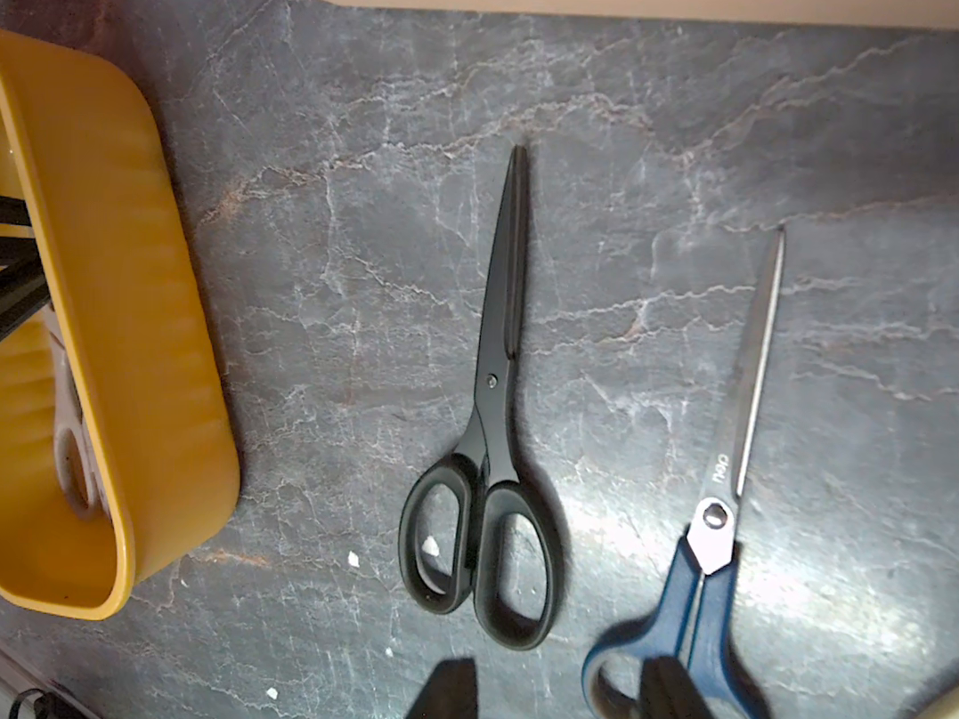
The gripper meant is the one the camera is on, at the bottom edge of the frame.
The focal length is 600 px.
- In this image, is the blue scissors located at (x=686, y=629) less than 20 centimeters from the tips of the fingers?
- Yes.
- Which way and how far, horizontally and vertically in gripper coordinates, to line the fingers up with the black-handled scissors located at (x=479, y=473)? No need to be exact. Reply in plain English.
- The gripper should go 3 centimeters to the left and 5 centimeters down.
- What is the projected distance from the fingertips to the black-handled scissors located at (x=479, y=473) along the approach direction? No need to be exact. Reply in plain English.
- Roughly 12 centimeters ahead of the tips.
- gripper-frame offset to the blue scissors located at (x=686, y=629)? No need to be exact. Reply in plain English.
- The fingertips will meet the blue scissors located at (x=686, y=629) after a gripper-frame move of 5 centimeters to the right, 8 centimeters down and 8 centimeters forward.
